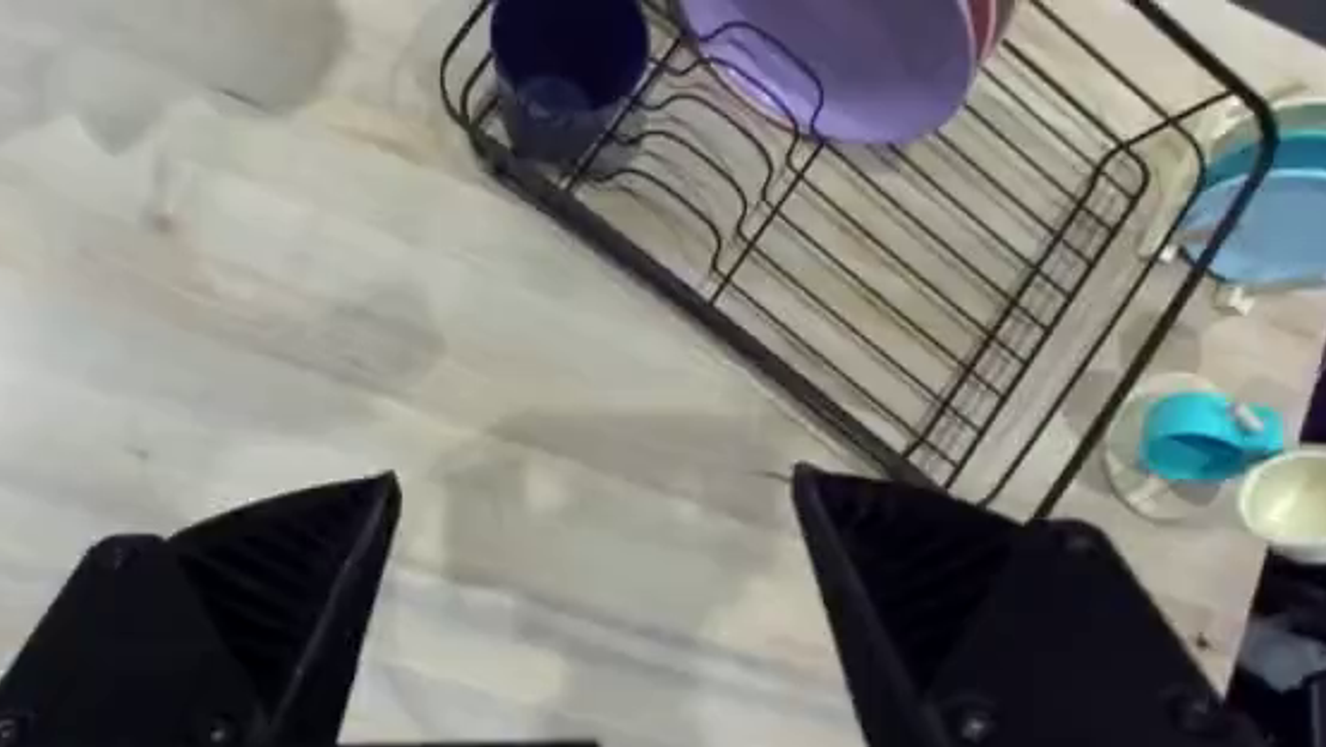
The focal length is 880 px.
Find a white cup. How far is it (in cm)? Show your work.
Location: (1288, 494)
Endpoints: (1290, 453), (1290, 559)
Apparent size = 559 - 453 = 106 px
Real size ~ 5.8 cm
Depth = focal length * real size / apparent size = 880 * 5.8 / 106 = 48.2 cm
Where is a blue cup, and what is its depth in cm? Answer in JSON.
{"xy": [1209, 434], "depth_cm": 49.8}
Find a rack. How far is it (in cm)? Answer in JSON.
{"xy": [891, 271], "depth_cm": 55.9}
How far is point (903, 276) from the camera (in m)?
0.56
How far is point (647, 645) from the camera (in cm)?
53.2
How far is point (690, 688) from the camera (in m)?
0.54
